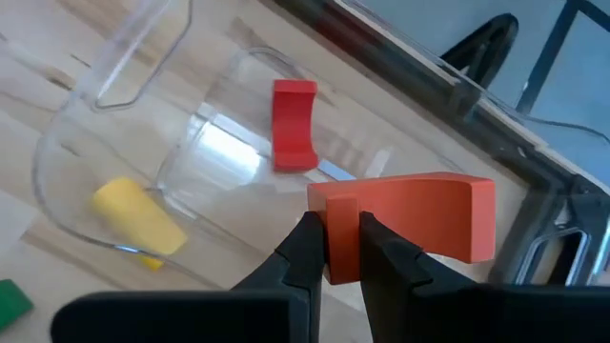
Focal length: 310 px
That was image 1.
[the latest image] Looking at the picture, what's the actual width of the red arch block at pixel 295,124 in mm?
29
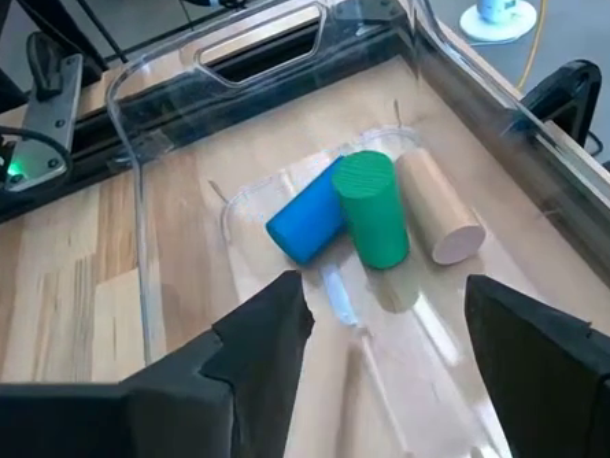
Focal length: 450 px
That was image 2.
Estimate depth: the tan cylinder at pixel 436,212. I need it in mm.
223
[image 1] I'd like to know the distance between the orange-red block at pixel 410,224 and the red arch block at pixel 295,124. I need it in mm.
135
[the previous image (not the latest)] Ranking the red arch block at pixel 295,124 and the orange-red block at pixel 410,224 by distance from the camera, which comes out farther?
red arch block
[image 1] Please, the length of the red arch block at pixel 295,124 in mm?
66
